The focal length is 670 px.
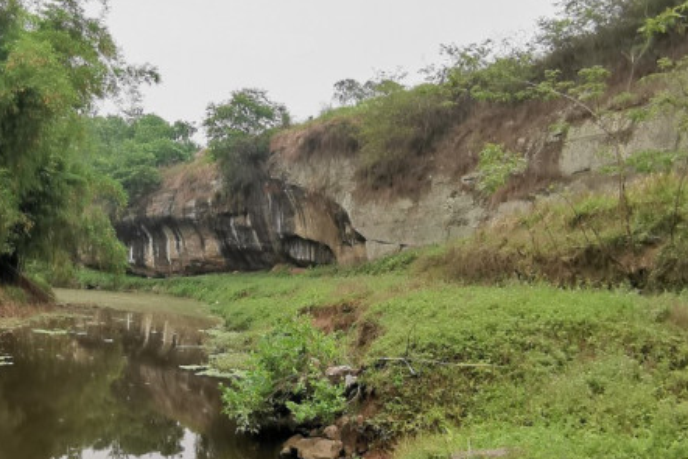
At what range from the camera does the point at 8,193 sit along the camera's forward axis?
1538cm

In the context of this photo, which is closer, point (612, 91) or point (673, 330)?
point (673, 330)

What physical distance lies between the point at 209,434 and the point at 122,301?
19712mm

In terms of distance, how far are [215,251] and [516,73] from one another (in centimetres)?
1942

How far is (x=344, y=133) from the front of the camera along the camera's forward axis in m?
26.5

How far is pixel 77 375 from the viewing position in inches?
432

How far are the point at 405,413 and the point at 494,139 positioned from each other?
14802 mm

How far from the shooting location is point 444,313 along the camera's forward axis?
1006 centimetres

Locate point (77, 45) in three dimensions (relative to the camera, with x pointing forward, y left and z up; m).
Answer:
(16.42, 7.11, 4.88)

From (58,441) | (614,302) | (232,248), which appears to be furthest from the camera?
(232,248)

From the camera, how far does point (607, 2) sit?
18688mm

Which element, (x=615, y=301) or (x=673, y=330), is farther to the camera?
(x=615, y=301)

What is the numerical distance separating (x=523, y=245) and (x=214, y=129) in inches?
782

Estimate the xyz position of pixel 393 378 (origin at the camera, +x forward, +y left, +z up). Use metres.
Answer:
(8.13, -0.47, -1.69)

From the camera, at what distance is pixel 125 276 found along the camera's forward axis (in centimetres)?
3619

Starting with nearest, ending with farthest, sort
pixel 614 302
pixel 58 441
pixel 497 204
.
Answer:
pixel 58 441 → pixel 614 302 → pixel 497 204

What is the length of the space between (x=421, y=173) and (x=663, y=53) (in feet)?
25.8

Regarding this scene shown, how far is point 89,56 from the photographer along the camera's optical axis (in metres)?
16.8

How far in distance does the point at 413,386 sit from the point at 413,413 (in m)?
0.43

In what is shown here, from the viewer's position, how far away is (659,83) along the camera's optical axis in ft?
53.8

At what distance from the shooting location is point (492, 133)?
21.4 metres

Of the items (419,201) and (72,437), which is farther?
(419,201)

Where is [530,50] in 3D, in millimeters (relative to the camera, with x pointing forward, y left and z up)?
(21059, -5301, 5432)
